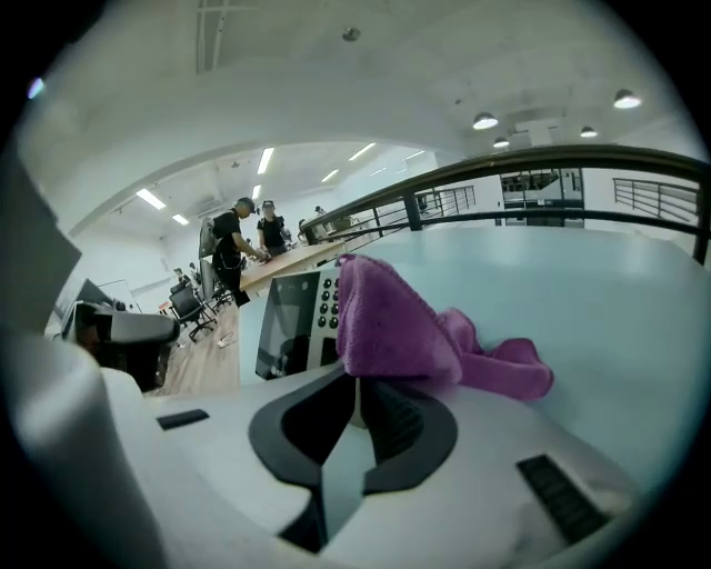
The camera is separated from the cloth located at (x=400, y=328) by 10.0 cm.
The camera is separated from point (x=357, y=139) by 239.0 cm.
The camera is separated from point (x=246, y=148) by 156.5 cm.
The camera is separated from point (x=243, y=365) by 23.2 cm.
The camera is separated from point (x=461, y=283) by 26.9 cm.
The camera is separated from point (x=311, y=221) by 184.4 cm.
